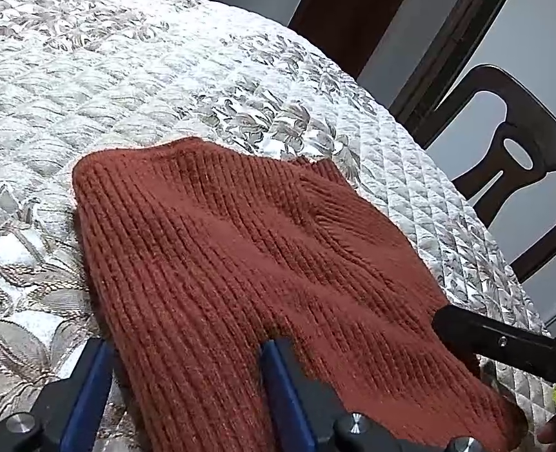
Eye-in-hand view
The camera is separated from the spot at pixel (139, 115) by 247 millimetres.
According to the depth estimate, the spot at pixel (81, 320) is 137 millimetres from the camera.
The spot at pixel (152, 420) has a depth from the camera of 109 millimetres.
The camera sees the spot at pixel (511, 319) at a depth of 324 millimetres.
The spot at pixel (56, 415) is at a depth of 72 millimetres.
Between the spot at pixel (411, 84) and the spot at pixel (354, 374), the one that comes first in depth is the spot at pixel (354, 374).
